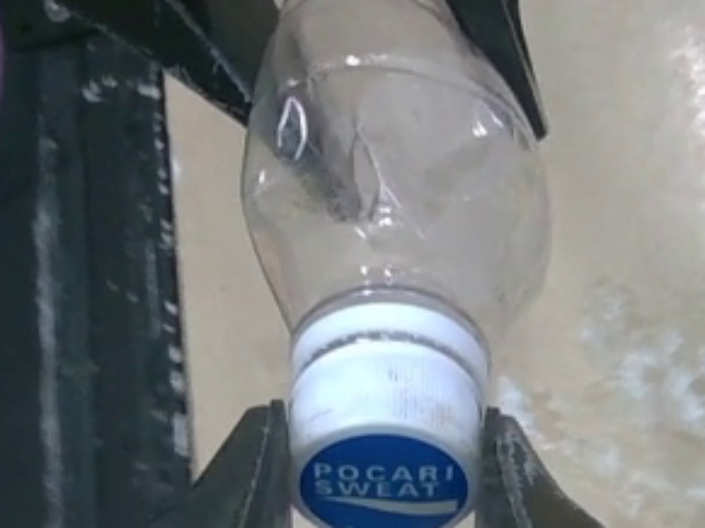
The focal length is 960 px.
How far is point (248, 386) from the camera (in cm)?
41.3
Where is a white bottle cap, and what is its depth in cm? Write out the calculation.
Pixel: (391, 376)
Edge pixels: (289, 415), (480, 428)
Apparent size = √((480 − 289)² + (428 − 415)²) = 191 px
True size ≈ 2.7 cm
Distance = focal length × true size / apparent size = 960 × 2.7 / 191 = 13.6 cm
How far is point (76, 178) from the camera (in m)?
0.453
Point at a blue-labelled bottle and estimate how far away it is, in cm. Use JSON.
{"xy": [396, 207], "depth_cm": 15.2}
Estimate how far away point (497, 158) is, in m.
0.162
